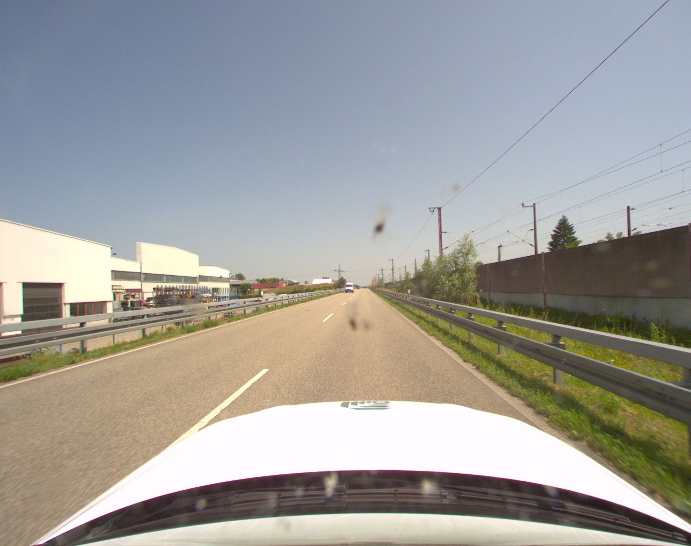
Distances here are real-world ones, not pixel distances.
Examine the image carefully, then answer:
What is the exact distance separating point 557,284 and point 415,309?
24.9ft

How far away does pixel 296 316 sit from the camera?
15.7 metres

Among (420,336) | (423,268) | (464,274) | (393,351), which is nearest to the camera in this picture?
(393,351)

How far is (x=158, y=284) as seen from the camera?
58.0 m

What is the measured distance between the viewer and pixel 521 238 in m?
38.0

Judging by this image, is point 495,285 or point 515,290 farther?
point 495,285

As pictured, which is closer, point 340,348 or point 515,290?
point 340,348

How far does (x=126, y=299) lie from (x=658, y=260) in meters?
58.5

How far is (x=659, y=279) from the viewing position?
377 inches

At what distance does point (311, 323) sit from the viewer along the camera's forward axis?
12.6m

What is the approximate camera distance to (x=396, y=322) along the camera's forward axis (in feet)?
41.2

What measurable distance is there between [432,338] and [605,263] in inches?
358

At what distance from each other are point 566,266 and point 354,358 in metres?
13.4

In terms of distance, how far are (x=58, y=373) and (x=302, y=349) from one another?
14.4 ft

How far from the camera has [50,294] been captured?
1095 inches

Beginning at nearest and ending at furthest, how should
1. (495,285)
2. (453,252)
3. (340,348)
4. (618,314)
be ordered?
(340,348), (618,314), (453,252), (495,285)

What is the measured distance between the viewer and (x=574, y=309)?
44.7 feet

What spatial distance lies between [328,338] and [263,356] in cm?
250

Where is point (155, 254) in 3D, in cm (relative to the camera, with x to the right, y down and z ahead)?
(-3454, -326, 5765)

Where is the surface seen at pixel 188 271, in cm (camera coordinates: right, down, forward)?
(-3442, -16, 6925)

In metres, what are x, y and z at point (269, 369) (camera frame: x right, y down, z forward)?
(-1.38, 1.76, 5.61)

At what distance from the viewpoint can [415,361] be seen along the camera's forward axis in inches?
232

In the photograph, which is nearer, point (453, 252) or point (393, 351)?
point (393, 351)
